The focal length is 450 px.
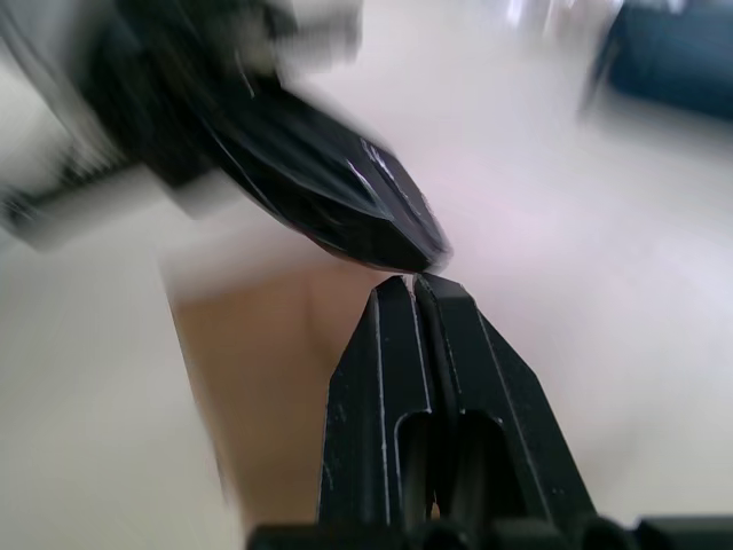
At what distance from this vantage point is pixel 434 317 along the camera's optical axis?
0.255 ft

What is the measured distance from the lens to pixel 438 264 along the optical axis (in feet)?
0.345

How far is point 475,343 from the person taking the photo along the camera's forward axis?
0.070 m

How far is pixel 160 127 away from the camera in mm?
107

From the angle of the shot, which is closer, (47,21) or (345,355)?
(345,355)

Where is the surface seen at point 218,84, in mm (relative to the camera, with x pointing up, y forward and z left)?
(45, 105, 36)

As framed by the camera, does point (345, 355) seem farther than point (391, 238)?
No

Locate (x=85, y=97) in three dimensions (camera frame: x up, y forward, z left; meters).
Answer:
(0.042, 0.105, 0.068)

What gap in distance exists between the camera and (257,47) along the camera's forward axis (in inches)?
4.24

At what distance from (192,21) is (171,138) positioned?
0.089 ft

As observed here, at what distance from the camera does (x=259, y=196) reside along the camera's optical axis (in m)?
0.107

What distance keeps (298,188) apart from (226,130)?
23 mm

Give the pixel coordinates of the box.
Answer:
(276,378)

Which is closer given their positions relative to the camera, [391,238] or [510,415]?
[510,415]

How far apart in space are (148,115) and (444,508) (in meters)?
0.105

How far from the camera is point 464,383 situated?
0.064 meters

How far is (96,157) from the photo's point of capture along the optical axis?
0.390 feet
